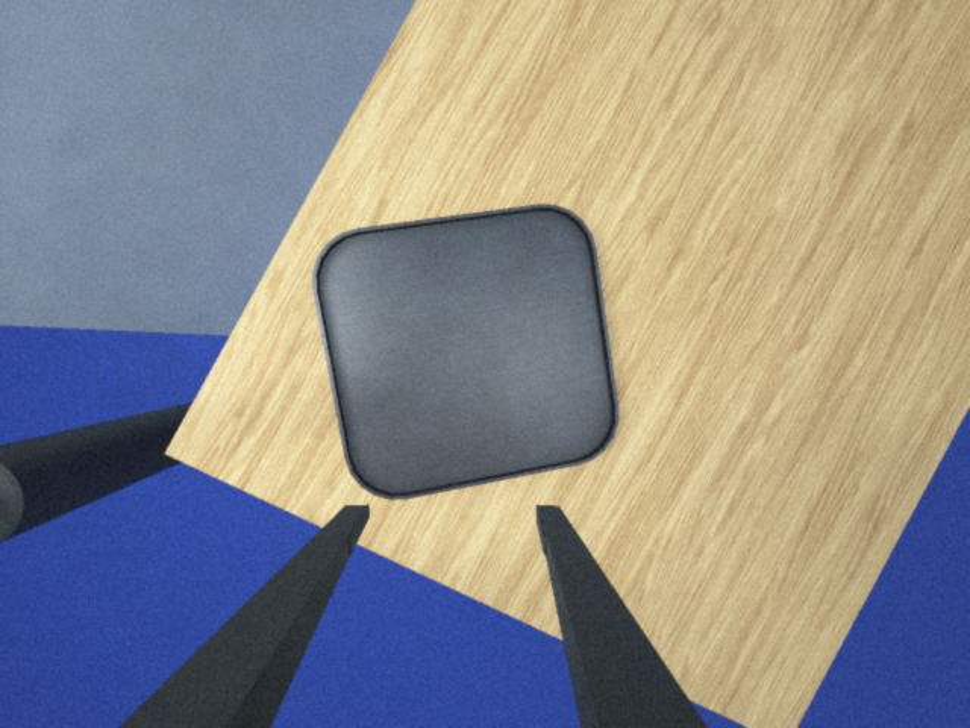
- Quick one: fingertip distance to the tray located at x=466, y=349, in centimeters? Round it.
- 29 cm.
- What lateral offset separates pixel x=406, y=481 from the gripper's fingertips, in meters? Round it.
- 0.07 m left.
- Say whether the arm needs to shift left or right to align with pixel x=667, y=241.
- Right.
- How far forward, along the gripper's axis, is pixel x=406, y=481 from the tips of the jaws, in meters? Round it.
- 0.26 m.
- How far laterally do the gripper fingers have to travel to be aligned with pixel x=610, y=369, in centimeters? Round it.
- 14 cm right.
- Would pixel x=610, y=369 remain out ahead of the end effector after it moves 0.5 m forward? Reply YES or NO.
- NO.
